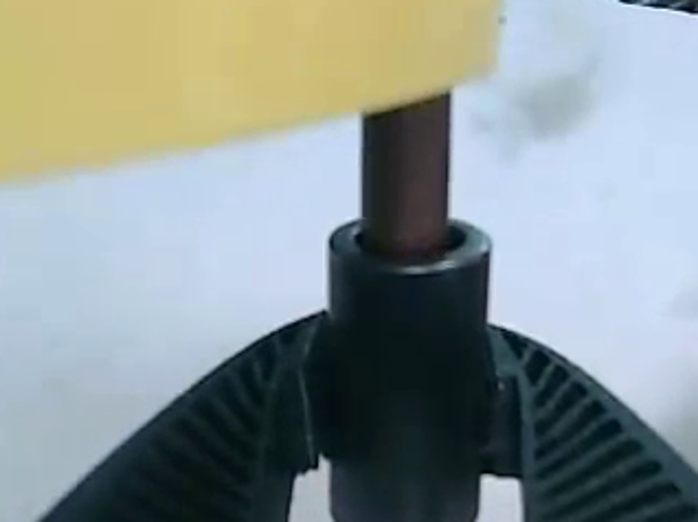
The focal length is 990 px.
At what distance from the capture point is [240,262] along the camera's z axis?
0.304 meters

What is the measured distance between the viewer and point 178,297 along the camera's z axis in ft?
0.953

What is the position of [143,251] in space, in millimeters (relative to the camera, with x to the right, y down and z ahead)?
(-63, -3, 316)

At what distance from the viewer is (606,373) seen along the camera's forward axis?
231 millimetres

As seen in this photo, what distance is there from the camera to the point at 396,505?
0.121 meters

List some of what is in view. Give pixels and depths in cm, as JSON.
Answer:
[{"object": "black sleeve", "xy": [409, 413], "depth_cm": 11.7}]

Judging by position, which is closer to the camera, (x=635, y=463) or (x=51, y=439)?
(x=635, y=463)

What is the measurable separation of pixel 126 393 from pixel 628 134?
186 mm

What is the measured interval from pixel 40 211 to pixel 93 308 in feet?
0.236

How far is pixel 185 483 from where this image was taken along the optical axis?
0.100 metres

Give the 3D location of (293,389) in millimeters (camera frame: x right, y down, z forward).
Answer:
(-6, 15, 118)

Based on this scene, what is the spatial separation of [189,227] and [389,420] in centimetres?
21.8

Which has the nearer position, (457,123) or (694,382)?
(694,382)

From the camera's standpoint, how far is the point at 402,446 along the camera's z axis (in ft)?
0.387

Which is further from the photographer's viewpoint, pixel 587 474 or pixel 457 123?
pixel 457 123

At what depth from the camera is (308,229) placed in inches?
12.40

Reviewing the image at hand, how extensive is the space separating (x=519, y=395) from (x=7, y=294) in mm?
222

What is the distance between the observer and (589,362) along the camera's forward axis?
0.236 metres
